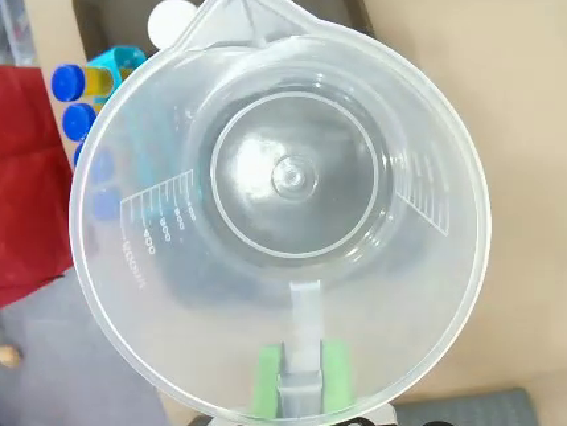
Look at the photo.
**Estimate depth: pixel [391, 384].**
10.8 cm

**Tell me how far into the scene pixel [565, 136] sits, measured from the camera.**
38.4 cm

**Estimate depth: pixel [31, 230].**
58.2 cm

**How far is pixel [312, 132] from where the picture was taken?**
17.3 cm

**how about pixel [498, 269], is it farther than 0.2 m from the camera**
yes

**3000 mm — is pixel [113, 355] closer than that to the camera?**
yes

